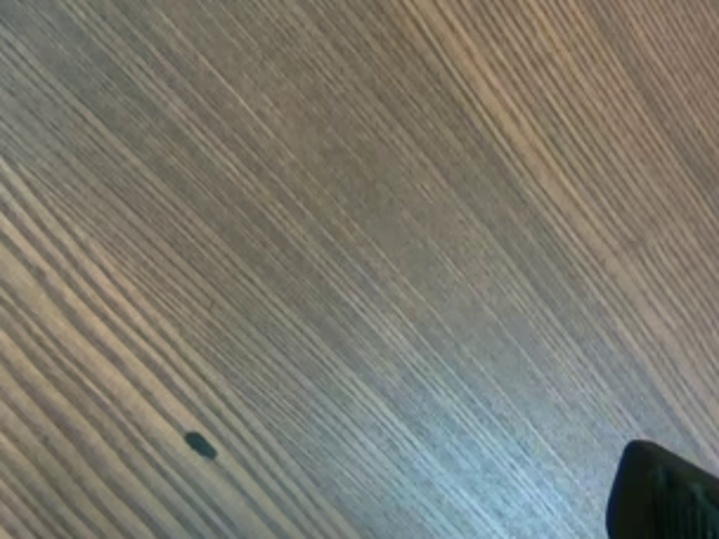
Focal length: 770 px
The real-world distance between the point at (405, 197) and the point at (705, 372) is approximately 5.5 in.
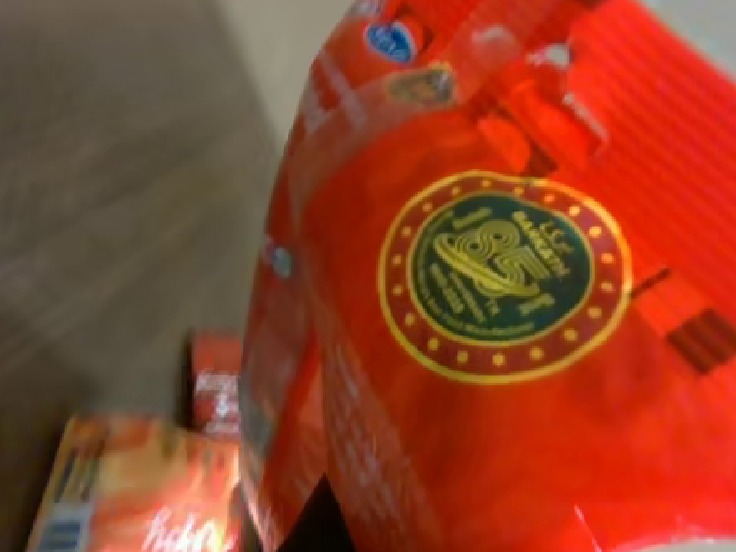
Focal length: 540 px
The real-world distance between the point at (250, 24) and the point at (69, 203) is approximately 7.2 in.
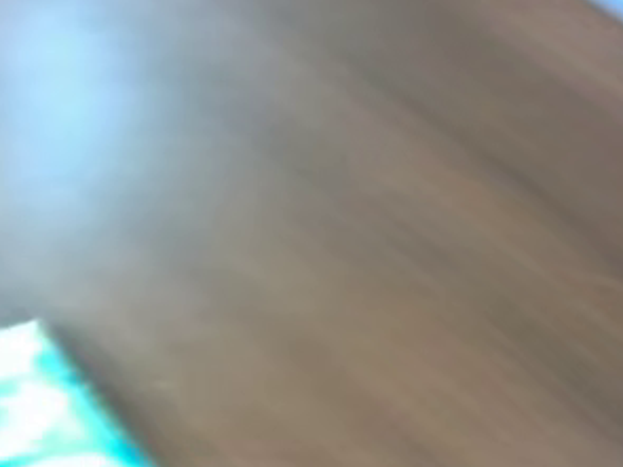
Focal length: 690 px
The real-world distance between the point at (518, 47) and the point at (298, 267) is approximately 4.9 in.
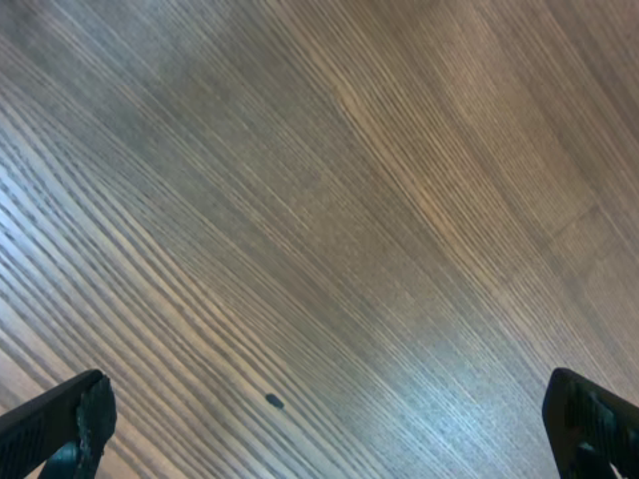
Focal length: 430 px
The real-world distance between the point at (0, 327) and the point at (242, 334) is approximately 4.9 in.
